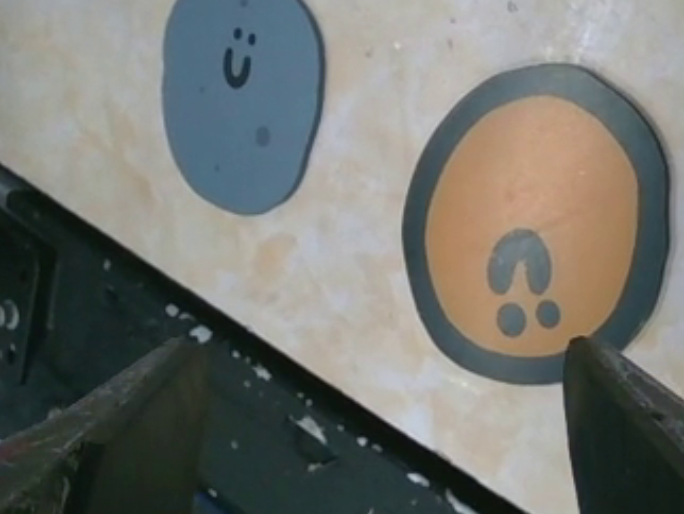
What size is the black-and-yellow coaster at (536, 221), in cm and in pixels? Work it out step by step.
Physical size ≈ 8.8 cm
Edges: (537, 66), (537, 383)
Size in the image = 383 - 66 = 317 px
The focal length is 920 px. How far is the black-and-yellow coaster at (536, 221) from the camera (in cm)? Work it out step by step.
Depth = focal length · physical size / size in the image = 920 · 8.8 / 317 = 25.5 cm
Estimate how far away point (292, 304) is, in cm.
31.7
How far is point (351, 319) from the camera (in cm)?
30.0
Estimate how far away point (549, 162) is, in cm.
25.1
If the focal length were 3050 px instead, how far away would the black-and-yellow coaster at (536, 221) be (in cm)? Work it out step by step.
Depth = focal length · physical size / size in the image = 3050 · 8.8 / 317 = 84.7 cm
